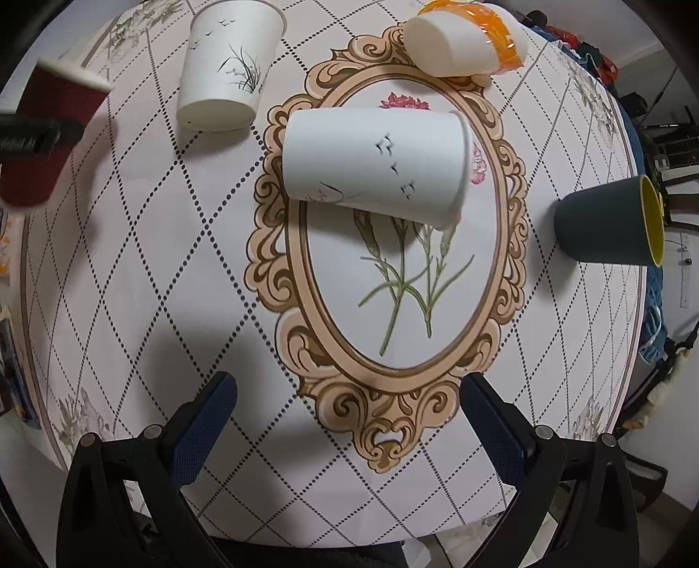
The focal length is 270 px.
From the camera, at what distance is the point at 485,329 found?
0.633 feet

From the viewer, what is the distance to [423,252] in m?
0.18

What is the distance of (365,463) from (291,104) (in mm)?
285

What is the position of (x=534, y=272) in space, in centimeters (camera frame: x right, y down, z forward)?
(16.4, -2.2, 19.5)

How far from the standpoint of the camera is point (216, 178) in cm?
15.8

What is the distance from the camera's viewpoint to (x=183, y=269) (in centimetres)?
16.2

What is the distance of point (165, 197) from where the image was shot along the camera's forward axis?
0.505 feet

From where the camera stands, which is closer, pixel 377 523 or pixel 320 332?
pixel 320 332

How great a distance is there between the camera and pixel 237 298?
169 millimetres

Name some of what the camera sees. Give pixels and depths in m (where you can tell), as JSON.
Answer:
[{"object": "table", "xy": [174, 261], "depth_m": 0.160}, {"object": "orange-and-white cup", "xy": [462, 39]}]

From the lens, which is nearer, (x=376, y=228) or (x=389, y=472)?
(x=376, y=228)

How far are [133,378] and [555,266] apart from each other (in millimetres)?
385

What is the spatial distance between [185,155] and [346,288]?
0.16 metres

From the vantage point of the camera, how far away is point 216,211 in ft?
0.53

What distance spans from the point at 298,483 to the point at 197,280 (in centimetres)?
18.2

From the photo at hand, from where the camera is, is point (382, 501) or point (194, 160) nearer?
point (194, 160)

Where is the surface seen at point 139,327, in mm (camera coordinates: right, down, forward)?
(-158, 23, 160)

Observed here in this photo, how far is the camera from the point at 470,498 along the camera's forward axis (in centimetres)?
21.5
